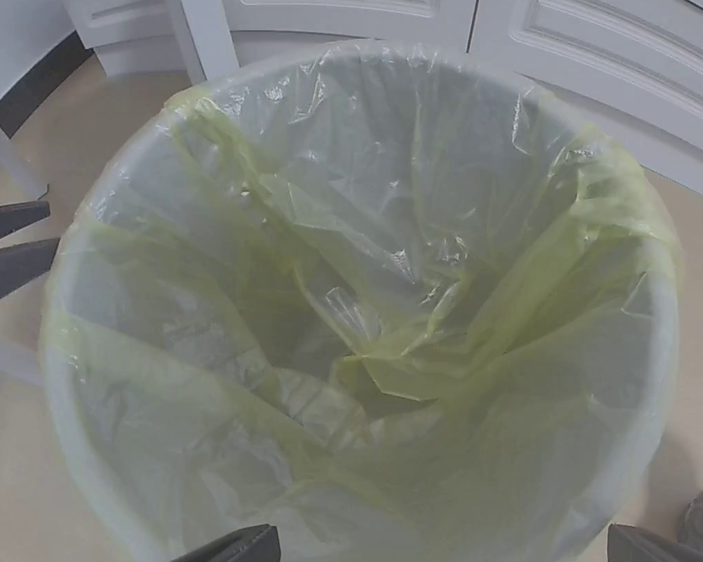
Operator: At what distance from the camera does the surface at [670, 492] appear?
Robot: 228 millimetres.
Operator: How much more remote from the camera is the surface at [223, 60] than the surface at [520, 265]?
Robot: 72 millimetres.
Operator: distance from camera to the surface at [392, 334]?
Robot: 270 millimetres.
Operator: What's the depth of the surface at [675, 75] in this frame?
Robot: 323 millimetres.
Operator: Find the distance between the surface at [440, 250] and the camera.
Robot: 229 millimetres.
